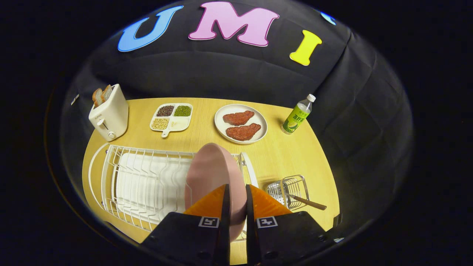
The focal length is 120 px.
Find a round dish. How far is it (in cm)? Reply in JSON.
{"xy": [232, 108], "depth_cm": 48.2}
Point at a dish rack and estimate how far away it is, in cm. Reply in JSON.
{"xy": [143, 184], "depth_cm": 23.1}
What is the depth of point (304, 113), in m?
0.383
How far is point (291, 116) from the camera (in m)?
0.429
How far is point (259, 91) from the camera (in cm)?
64.1
